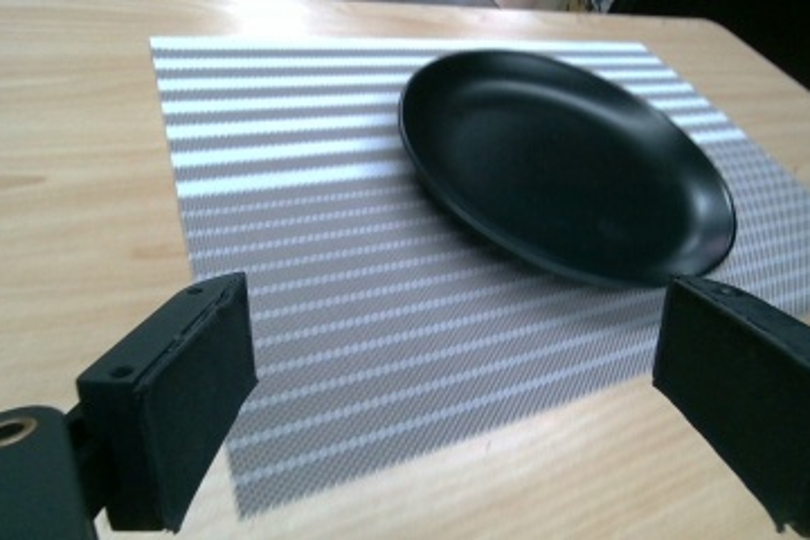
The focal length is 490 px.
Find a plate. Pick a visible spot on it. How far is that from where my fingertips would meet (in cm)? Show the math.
Where the fingertips would meet: pixel (453, 302), depth ≈ 11.4 cm
Plate: pixel (556, 163), depth ≈ 31.9 cm
Ahead = object depth − fingertip depth = 31.9 − 11.4 = 20.5 cm
Right of the fingertips ≈ 8.5 cm
Down from the fingertips ≈ -7.8 cm
Straight-line distance = √(ahead² + right² + down²) = √(20.5² + 8.5² + (-7.8)²) = 23.5 cm
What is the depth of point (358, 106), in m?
0.317
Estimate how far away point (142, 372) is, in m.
0.062
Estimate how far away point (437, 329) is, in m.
0.227
